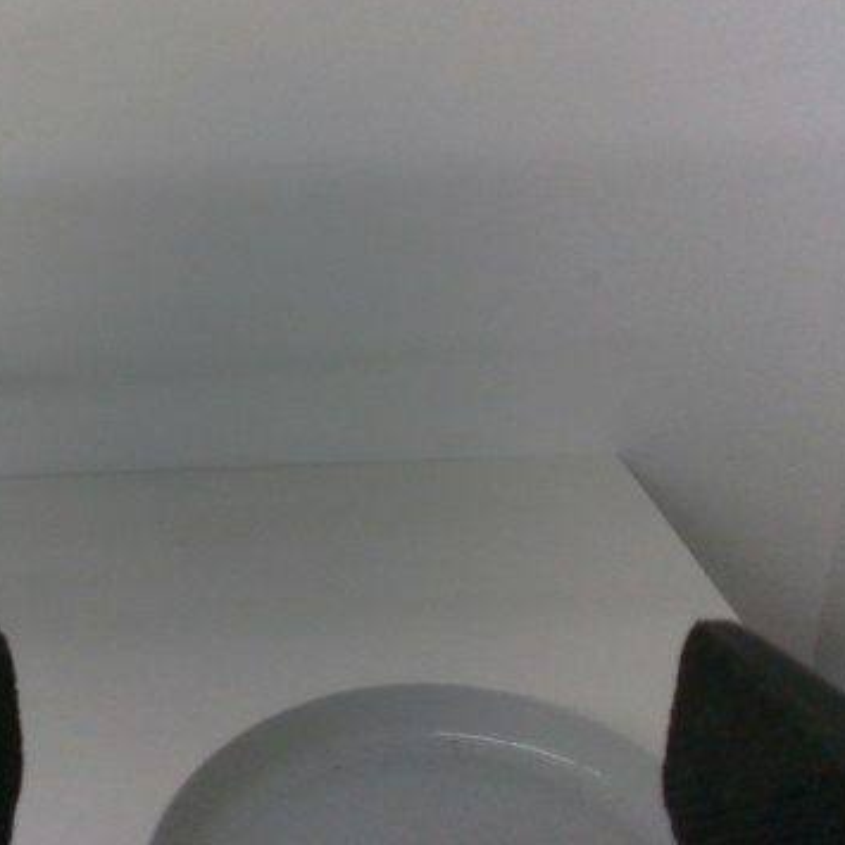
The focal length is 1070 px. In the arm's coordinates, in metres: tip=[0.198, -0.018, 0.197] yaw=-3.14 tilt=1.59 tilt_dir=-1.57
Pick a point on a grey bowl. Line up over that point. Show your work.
Grey bowl: pixel (420, 774)
Where the gripper would land: below the picture
Gap right in the picture ≈ 0.034 m
Gap up in the picture ≈ 0.227 m
Picture right, in the arm's axes = (cos(yaw), sin(yaw)) = (cos(-3.14), sin(-3.14)) = (-1.000, -0.002)
Picture up, in the arm's axes = (-sin(yaw), cos(yaw)) = (0.002, -1.000)
Move = gap right × picture right + gap up × picture up = 0.034 × (-1.000, -0.002) + 0.227 × (0.002, -1.000) = (-0.034, -0.227) m
New position = tip + move = (0.198, -0.018) + (-0.034, -0.227) = (0.164, -0.245) m
Distance to move = √((-0.034)² + (-0.227)²) = 0.230 m
Lined up already (within 0.02 m)? 0.230 ≥ 0.02, so no
